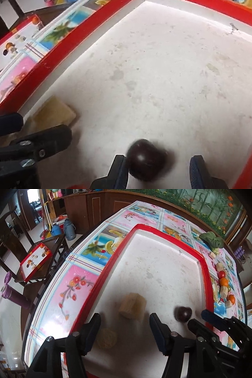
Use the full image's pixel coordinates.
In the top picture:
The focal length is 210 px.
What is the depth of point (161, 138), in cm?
15.3
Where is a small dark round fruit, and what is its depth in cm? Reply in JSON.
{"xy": [145, 159], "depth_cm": 12.3}
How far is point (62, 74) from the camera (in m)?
0.202
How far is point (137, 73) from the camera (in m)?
0.188
